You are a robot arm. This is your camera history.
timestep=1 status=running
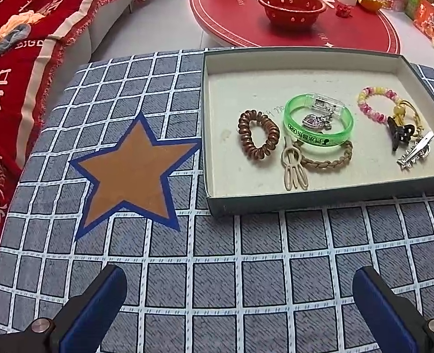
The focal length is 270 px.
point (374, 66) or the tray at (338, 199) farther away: Point (374, 66).
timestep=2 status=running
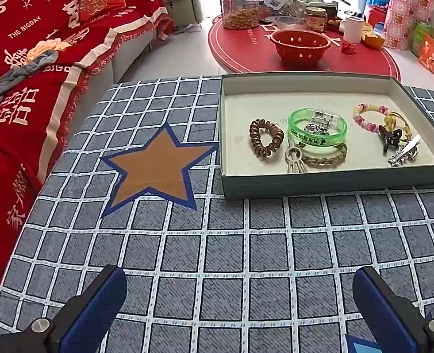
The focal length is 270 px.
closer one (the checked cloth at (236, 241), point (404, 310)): Point (404, 310).
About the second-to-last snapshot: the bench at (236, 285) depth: 200 millimetres.
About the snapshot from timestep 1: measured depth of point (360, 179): 237 millimetres.
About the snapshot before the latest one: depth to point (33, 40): 801 millimetres.
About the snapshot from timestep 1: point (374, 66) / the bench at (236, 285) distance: 348 millimetres.
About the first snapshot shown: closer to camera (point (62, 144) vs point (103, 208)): Point (103, 208).
